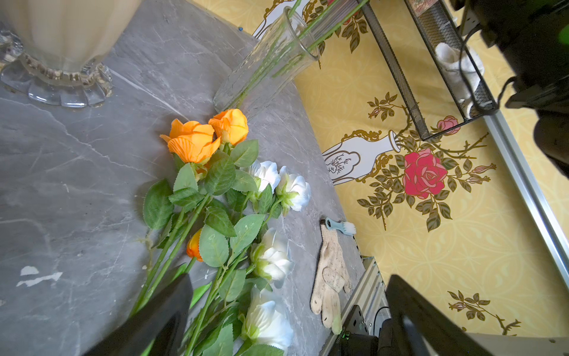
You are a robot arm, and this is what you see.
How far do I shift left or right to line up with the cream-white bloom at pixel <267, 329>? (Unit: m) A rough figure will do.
Left: 0.02 m
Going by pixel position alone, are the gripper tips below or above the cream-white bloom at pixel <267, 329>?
Above
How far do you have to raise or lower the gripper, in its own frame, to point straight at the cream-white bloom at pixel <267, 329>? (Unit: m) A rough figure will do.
Down: 0.18 m
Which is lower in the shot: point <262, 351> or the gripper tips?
Point <262, 351>
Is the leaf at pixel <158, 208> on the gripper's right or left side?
Left
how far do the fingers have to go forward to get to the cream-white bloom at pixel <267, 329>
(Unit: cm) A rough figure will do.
About 7 cm
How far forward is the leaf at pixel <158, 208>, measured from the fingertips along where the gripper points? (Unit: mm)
About 134 mm
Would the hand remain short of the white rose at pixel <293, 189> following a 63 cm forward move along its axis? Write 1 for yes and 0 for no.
0
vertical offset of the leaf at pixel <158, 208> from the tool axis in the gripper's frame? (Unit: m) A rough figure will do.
Down: 0.06 m
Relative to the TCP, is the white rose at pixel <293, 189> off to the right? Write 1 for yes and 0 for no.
1
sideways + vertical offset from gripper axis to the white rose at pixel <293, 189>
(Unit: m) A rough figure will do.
Right: 0.02 m; down: 0.12 m
